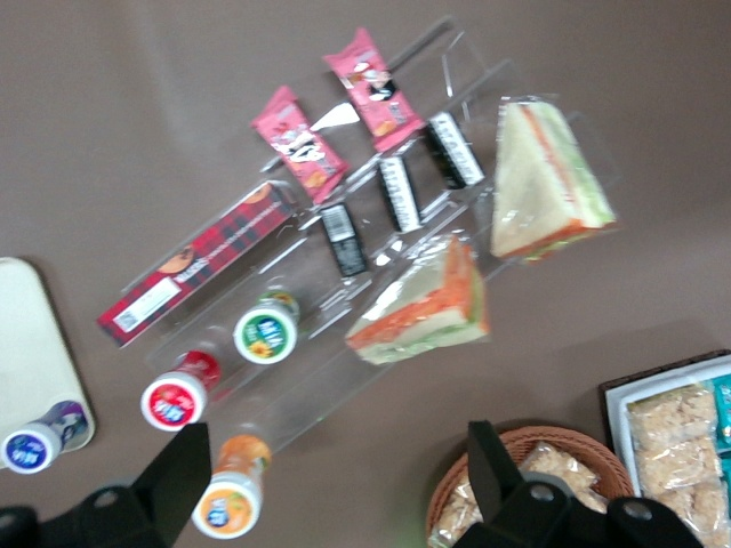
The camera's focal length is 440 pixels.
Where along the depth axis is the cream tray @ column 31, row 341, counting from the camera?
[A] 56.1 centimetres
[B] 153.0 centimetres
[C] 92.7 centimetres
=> [A] 56.1 centimetres
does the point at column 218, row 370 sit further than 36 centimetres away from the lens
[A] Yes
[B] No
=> [A] Yes
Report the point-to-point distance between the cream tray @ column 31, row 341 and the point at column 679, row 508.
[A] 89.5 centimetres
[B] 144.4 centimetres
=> [A] 89.5 centimetres
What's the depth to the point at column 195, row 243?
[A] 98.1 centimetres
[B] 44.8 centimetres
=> [B] 44.8 centimetres
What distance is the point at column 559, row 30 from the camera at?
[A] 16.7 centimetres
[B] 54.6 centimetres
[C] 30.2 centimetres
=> [B] 54.6 centimetres
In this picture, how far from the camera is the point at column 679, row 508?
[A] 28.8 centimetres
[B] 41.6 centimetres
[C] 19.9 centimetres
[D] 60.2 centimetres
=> [D] 60.2 centimetres
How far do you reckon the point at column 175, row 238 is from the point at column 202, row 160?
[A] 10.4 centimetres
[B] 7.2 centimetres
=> [A] 10.4 centimetres
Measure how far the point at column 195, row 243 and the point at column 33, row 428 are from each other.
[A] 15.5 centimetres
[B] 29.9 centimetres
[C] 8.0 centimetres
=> [B] 29.9 centimetres
